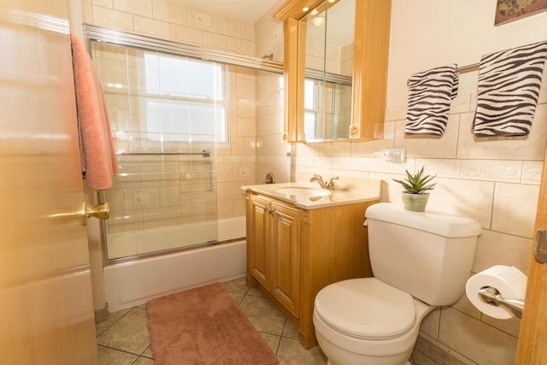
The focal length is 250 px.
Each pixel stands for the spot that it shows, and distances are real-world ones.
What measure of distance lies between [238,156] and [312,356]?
82.7 inches

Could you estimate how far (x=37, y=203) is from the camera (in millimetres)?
354

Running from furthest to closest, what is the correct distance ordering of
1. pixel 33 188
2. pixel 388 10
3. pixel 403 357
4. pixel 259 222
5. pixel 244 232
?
pixel 244 232 > pixel 259 222 > pixel 388 10 > pixel 403 357 > pixel 33 188

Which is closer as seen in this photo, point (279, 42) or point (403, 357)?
point (403, 357)

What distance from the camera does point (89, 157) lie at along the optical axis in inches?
48.2

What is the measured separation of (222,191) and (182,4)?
1.89 m

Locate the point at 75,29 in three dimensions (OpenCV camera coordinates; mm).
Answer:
(-1141, -882, 1455)

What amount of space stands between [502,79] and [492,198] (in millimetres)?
485

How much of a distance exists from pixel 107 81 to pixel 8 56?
7.56ft

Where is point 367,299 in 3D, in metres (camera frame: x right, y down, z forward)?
(0.42, 0.53, 1.14)

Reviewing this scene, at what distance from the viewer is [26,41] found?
34cm

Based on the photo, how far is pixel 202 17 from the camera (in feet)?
8.30

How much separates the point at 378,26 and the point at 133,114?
2.09 meters

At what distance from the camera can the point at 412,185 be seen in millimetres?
1235

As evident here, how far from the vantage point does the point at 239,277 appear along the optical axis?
2248mm

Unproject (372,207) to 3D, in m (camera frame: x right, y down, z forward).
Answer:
(0.52, 0.13, 1.33)

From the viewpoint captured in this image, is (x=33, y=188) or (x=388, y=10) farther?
(x=388, y=10)

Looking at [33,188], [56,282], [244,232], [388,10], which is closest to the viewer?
[33,188]

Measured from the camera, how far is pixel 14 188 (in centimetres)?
28

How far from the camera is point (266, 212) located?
1.73 metres

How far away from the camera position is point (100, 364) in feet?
4.39

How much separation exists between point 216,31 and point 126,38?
1294 millimetres

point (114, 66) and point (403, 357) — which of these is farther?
point (114, 66)
